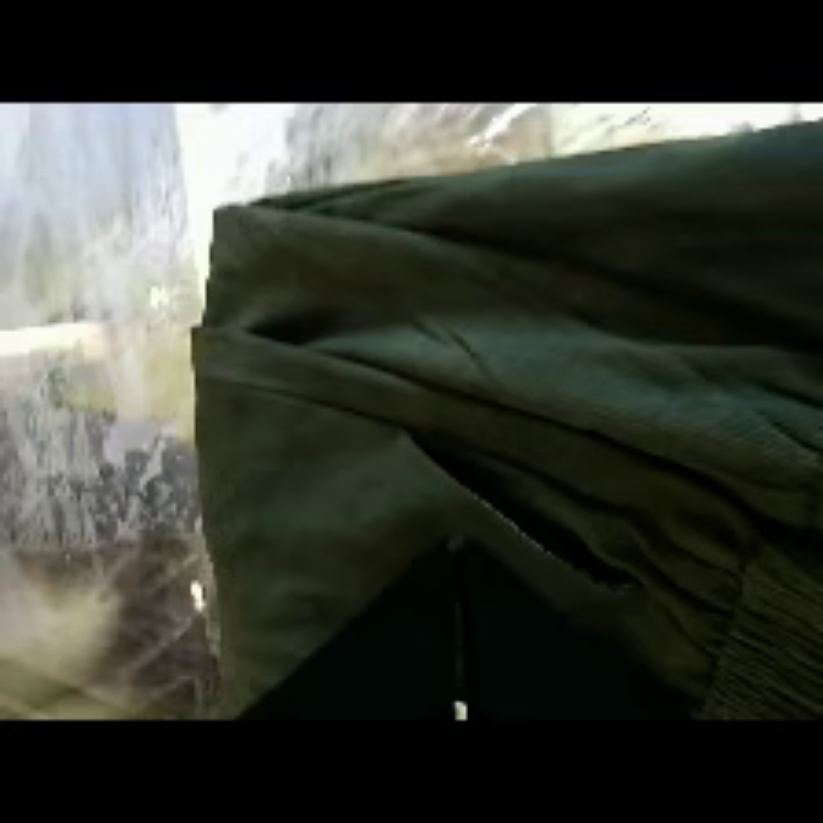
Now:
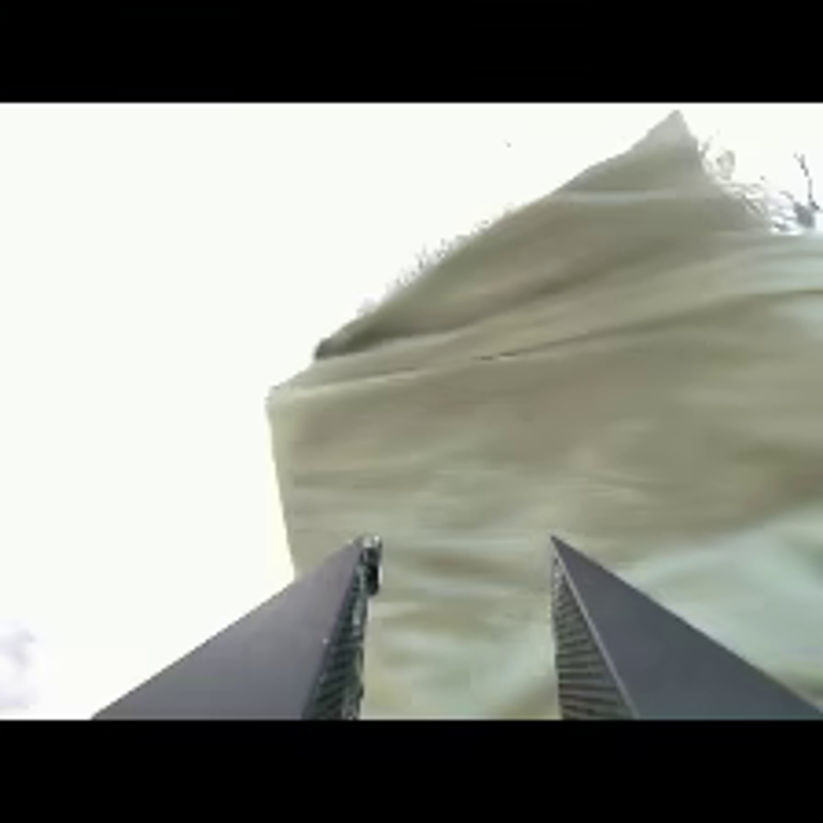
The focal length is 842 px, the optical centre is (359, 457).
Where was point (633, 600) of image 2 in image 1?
on the gripper
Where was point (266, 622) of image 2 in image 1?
on the gripper
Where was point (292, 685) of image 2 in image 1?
on the gripper
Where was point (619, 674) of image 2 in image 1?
on the gripper
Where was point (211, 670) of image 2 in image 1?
on the gripper
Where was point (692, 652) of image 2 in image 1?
on the gripper
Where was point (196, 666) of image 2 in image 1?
on the gripper
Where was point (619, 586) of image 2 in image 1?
on the gripper
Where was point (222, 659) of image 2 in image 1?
on the gripper
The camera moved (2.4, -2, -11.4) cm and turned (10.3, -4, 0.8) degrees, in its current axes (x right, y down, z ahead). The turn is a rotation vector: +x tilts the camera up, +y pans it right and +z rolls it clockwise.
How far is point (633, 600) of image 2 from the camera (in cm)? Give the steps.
Same point in image 1: it moves with the camera, so can't triangulate
Depth by eye ~ 13.4 cm
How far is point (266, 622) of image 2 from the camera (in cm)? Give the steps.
Same point in image 1: it moves with the camera, so can't triangulate
Depth by eye ~ 12.5 cm
